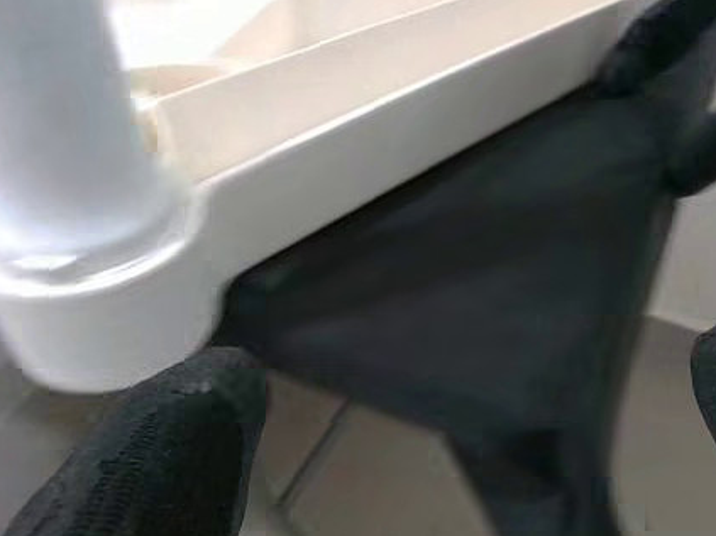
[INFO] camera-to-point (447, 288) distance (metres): 0.23
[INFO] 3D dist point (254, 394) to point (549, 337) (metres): 0.14
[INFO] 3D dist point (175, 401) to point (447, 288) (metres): 0.16
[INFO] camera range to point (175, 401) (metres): 0.08
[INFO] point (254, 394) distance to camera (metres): 0.09
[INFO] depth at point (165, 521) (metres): 0.07
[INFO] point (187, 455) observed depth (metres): 0.08
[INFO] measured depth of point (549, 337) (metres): 0.22
